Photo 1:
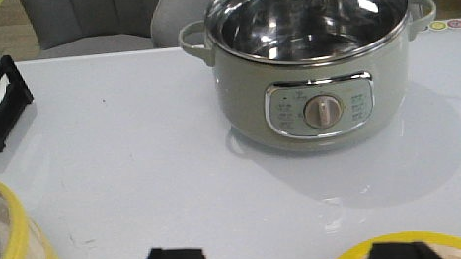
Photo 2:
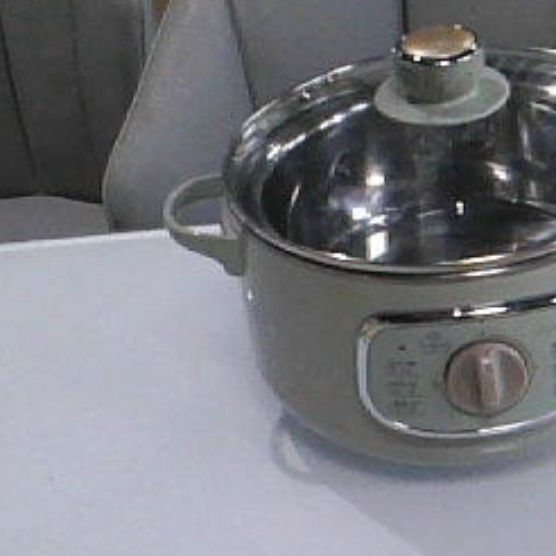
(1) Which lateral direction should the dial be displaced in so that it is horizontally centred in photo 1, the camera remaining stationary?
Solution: Left.
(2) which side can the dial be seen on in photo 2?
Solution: Right.
